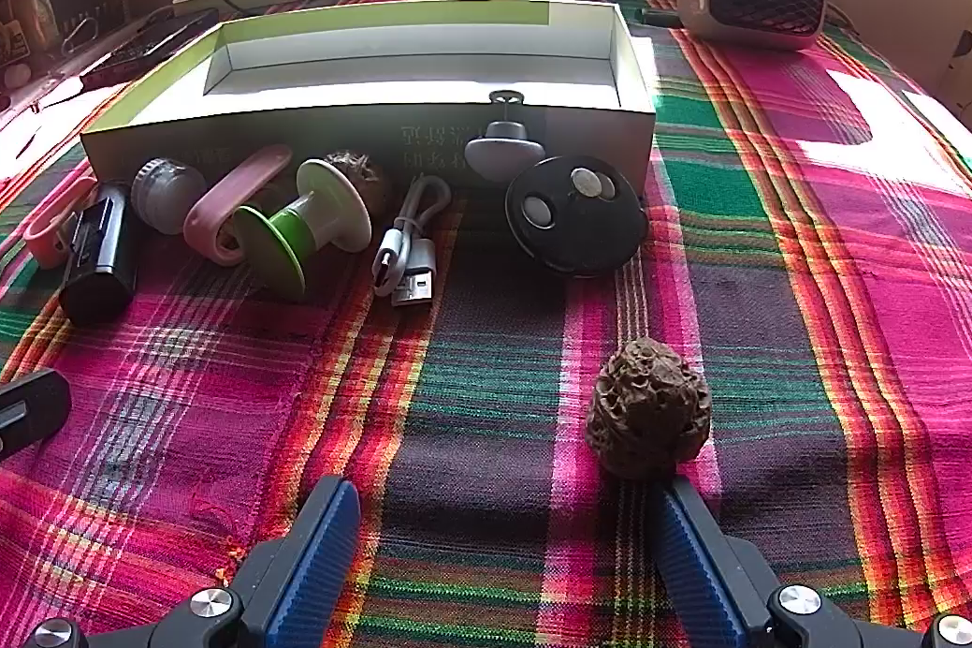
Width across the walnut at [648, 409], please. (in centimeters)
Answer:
2.8 cm
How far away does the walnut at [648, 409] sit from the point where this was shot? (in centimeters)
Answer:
11.2 cm
